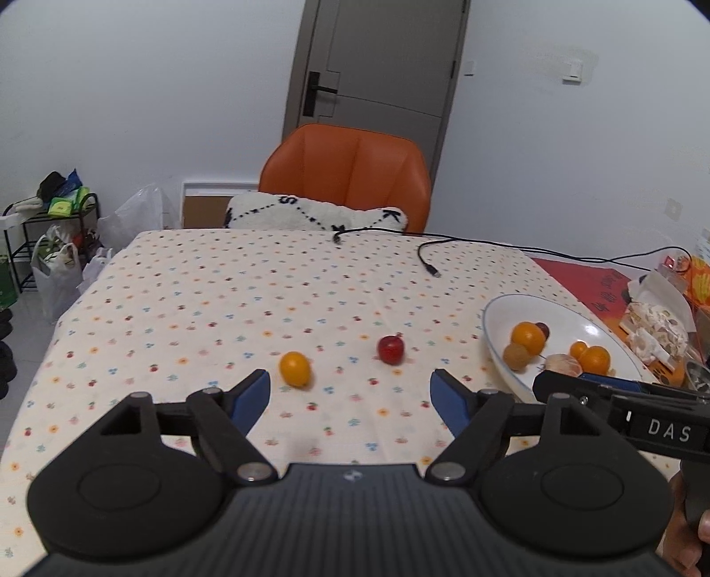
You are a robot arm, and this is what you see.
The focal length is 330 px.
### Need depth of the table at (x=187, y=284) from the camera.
Roughly 337 mm.

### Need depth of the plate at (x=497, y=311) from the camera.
Roughly 330 mm.

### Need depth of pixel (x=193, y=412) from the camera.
Roughly 83 mm.

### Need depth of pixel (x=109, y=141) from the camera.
Roughly 1212 mm.

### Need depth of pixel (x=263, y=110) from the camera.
Roughly 1405 mm.

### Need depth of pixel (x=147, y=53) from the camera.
Roughly 1037 mm.

